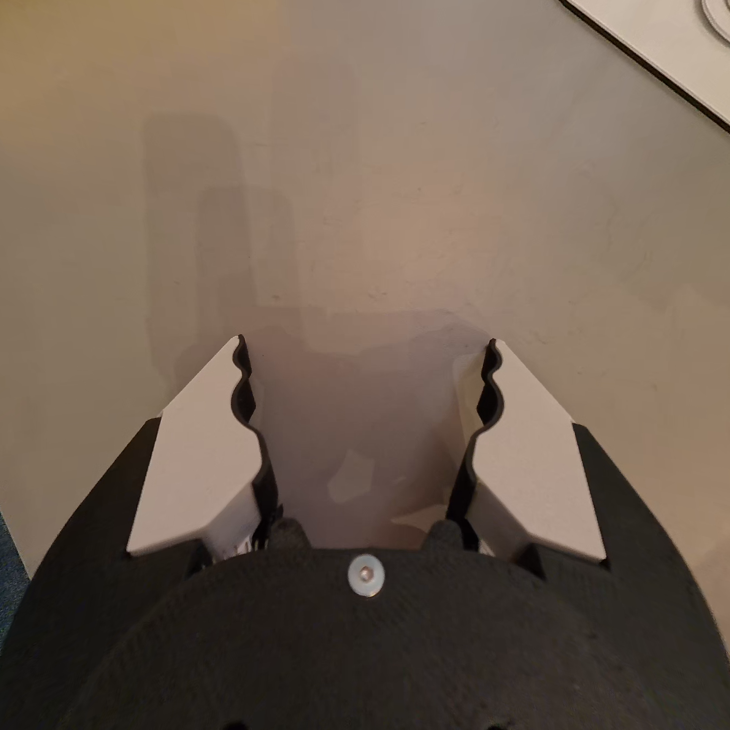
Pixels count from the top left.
**what is distance between the spot at 104,38 and the spot at 672,411
(A) 0.78 m
(B) 0.38 m**
B

**For this image, determine the depth of the spot at 400,308.
(A) 0.54 m
(B) 0.15 m
(C) 0.29 m
(D) 0.08 m**
B

**How much more remote from the camera is the spot at 69,118 than the spot at 414,392?
(A) 0.02 m
(B) 0.03 m**
B

**What distance is the spot at 310,92 from the camera at?
(A) 0.18 m
(B) 0.08 m**
A

**How far away from the viewer does the spot at 387,67 sit?
(A) 0.12 m
(B) 0.29 m
(C) 0.46 m
(D) 0.19 m**
D

